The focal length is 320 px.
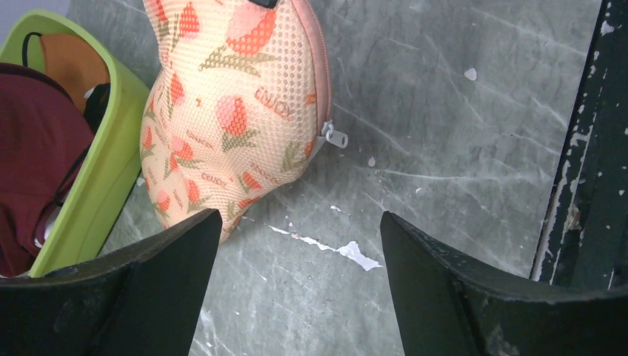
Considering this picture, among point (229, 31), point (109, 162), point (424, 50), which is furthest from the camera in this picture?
point (109, 162)

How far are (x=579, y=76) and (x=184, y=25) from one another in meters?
0.270

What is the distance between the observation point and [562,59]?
234 millimetres

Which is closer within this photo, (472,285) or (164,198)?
(472,285)

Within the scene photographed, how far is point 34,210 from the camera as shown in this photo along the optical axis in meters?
0.364

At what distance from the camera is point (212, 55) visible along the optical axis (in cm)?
17.1

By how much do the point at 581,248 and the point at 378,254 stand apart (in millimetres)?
140

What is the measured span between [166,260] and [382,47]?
26.8 centimetres

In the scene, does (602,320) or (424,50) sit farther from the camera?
(424,50)

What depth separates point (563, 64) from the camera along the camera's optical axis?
23.3 cm

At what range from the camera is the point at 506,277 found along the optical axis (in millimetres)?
76

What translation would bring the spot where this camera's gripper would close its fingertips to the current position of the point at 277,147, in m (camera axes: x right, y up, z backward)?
(-0.014, 0.035, -0.027)

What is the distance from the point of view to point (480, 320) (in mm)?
62

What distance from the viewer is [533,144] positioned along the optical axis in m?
0.234

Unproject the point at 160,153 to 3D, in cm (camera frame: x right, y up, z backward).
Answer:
(-15.4, 2.6, -32.1)

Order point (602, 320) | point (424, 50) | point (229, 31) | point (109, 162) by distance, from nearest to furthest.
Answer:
point (602, 320) < point (229, 31) < point (424, 50) < point (109, 162)

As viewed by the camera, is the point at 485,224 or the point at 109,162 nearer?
the point at 485,224

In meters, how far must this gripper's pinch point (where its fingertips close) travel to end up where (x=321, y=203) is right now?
0.148

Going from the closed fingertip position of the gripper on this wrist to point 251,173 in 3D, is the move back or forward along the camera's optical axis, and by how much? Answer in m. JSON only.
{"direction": "forward", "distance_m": 0.050}

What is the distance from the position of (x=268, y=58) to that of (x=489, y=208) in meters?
0.195

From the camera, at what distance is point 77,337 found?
2.43 inches

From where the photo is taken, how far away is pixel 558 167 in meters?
0.226

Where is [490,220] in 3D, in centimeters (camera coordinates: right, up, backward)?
(13.4, -3.1, -23.9)

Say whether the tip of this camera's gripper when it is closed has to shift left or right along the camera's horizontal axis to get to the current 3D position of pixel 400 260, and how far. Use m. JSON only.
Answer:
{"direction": "right", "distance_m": 0.038}

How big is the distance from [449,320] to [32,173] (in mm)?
463

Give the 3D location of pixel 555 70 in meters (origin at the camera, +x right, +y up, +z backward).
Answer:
(0.180, 0.081, -0.235)
